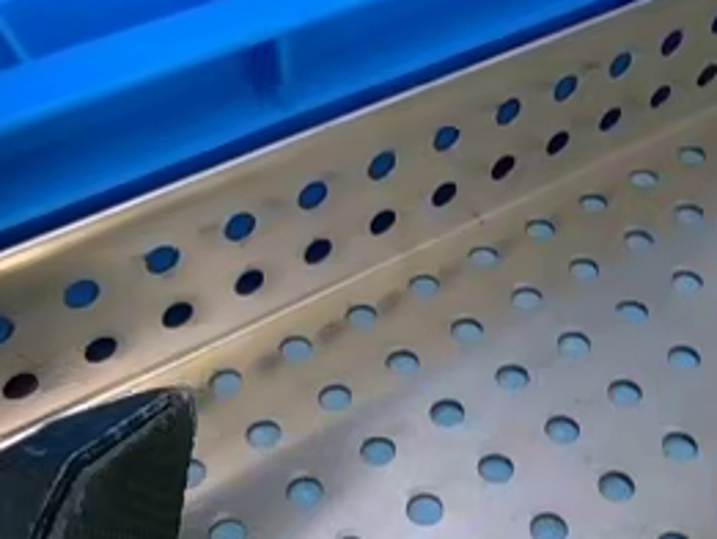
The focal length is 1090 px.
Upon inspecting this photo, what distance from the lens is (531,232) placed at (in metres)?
0.228

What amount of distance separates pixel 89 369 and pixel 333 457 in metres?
0.046

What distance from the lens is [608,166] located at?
0.789 feet

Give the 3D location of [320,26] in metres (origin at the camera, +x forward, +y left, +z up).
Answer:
(0.192, 0.007, 0.042)

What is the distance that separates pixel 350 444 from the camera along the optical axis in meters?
0.189

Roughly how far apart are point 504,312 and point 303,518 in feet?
0.193

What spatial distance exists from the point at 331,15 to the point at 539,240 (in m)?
0.067

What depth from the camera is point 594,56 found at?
21.9 centimetres

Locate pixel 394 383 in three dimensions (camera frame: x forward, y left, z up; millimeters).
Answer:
(198, -7, -21)

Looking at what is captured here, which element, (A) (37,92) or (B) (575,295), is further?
(B) (575,295)

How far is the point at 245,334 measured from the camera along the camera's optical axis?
0.208 meters

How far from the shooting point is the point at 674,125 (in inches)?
9.80

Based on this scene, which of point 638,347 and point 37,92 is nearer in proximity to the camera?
point 37,92

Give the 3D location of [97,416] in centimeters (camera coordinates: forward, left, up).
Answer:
(8.6, 2.0, -1.2)

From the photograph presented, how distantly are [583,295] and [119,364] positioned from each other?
0.089 meters

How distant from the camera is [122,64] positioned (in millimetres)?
176

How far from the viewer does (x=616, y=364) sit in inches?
7.86

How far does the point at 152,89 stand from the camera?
0.184 m

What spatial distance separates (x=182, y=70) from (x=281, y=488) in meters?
0.071

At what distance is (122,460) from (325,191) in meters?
0.124
